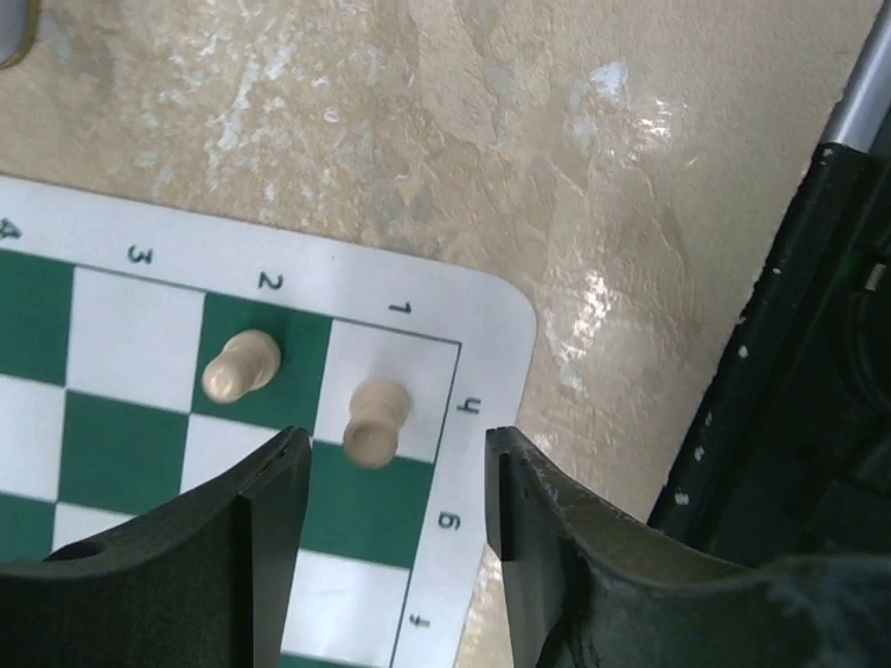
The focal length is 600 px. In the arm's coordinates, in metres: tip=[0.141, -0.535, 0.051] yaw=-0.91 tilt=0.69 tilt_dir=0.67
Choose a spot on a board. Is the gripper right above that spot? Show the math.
Board: pixel (43, 302)
Going straight down, the gripper lands at: (408, 419)
Gap right in the image ≈ -0.104 m
Gap up in the image ≈ 0.032 m
Image right, in the arm's axes = (cos(yaw), sin(yaw)) = (cos(-0.91), sin(-0.91)) = (0.614, -0.790)
Image up, in the arm's axes = (-sin(yaw), cos(yaw)) = (0.790, 0.614)
Move = gap right × image right + gap up × image up = -0.104 × (0.614, -0.790) + 0.032 × (0.790, 0.614) = (-0.039, 0.102) m
Target = tip + move = (0.141, -0.535) + (-0.039, 0.102) = (0.102, -0.433) m
Distance to move = √((-0.039)² + 0.102²) = 0.109 m
Lined up (within 0.02 m)? 0.109 ≥ 0.02, so no
